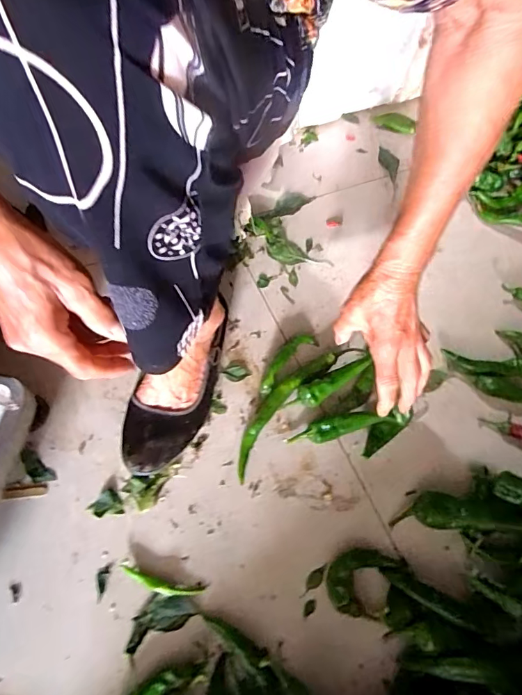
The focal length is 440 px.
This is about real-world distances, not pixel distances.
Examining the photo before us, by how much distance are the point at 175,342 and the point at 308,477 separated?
0.935 ft

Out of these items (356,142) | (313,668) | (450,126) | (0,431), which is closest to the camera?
(450,126)

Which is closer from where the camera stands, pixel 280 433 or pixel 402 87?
pixel 280 433

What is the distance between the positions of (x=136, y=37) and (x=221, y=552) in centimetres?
47.0

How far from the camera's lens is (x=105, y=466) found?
19.71 inches

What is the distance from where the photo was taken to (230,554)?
481 mm

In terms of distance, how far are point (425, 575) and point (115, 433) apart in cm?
37.8

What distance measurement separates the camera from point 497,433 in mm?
564

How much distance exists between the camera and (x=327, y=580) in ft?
1.554

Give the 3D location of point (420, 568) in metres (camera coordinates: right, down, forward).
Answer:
(0.170, 0.238, 0.492)

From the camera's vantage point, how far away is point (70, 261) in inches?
11.27

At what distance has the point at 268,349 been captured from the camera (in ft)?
1.905

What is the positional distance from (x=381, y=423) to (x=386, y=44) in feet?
1.942

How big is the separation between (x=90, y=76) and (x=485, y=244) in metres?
0.676

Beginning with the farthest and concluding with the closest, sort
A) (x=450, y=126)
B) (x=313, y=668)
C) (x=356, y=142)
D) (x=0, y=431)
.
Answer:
(x=356, y=142)
(x=313, y=668)
(x=0, y=431)
(x=450, y=126)

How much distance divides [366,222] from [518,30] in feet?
1.295

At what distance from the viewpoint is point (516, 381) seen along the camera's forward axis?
1.987 feet

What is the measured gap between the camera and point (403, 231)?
395mm

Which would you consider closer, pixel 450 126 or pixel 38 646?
pixel 450 126

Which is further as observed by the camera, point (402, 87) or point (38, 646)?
point (402, 87)

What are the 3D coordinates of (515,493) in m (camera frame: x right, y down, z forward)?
(0.277, 0.159, 0.501)

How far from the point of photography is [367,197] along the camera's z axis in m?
0.710

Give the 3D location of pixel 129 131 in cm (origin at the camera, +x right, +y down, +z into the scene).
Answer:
(-4.8, -7.8, 15.3)
